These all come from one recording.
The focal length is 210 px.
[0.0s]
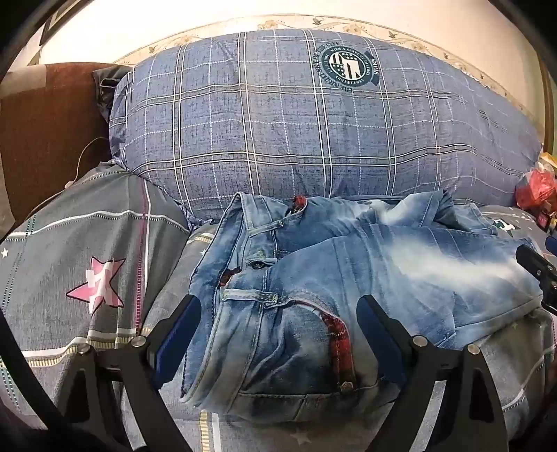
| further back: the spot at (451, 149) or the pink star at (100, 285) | spot at (451, 149) |
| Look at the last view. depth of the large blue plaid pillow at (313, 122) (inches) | 15 |
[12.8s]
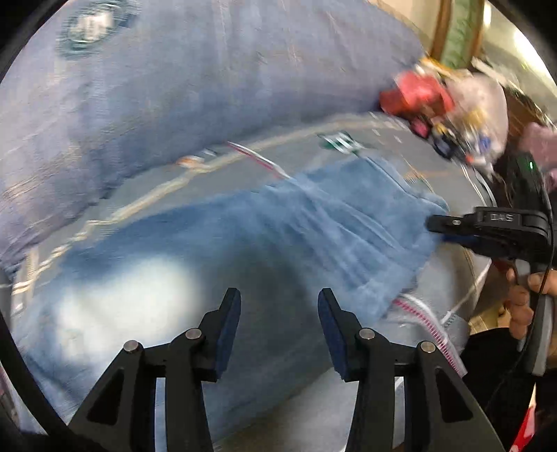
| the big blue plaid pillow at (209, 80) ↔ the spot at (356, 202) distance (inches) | 13 |
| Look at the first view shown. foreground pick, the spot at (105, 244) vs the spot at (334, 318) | spot at (334, 318) |
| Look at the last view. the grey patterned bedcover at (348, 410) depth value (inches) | 5 |
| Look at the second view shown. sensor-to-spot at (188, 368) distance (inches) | 2 |
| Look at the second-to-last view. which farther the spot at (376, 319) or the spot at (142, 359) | spot at (376, 319) |
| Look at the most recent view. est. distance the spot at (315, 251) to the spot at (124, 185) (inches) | 13 |
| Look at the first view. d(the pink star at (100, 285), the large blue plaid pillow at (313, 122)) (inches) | 17 |
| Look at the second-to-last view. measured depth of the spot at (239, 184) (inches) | 16 |
